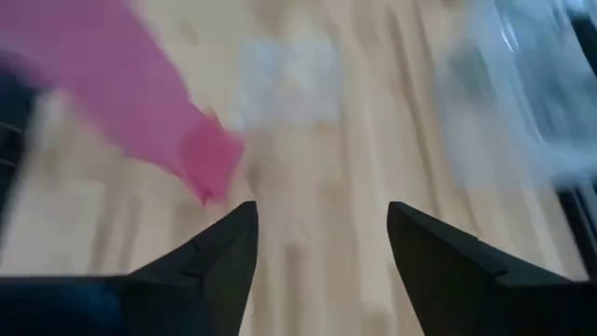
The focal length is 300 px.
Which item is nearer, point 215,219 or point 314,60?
point 215,219

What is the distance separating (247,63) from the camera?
0.46 m

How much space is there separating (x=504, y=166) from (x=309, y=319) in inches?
13.92

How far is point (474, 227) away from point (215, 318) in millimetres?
429

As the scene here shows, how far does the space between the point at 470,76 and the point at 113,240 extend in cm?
52.0

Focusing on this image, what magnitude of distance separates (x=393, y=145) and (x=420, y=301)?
1.218 ft

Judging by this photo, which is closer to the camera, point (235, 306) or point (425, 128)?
point (235, 306)

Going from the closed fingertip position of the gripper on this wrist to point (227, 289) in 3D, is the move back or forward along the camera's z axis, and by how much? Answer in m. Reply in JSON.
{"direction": "back", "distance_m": 0.040}

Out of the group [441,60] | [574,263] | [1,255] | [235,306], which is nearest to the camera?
[235,306]

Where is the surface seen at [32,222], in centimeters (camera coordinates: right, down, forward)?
(-31.1, 6.7, 34.8)

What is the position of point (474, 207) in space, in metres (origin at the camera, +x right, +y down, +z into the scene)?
(0.246, 0.058, 0.413)

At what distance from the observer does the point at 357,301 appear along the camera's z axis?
1.167 feet

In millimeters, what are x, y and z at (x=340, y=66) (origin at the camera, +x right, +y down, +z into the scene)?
(68, -156, 472)

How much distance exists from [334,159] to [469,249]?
35.0 centimetres

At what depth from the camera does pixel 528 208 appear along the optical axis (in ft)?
1.38

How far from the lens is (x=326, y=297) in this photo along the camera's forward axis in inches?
13.92

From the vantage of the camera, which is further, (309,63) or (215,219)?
(309,63)

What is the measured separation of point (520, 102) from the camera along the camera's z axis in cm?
46.5

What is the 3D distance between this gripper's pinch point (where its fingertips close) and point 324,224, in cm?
28.1

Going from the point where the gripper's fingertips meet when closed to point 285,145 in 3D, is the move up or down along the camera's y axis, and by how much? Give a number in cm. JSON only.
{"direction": "up", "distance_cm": 4.7}

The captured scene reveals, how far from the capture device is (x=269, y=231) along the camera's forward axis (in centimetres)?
37.4

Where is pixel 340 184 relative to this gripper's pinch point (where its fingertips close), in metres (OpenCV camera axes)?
(0.047, 0.007, 0.295)

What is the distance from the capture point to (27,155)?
37.1cm

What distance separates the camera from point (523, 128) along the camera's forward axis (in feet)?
1.50

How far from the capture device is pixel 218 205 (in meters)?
0.38

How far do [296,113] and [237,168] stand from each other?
11.7 cm

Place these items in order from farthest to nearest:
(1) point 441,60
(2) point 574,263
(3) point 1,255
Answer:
(1) point 441,60 > (2) point 574,263 > (3) point 1,255
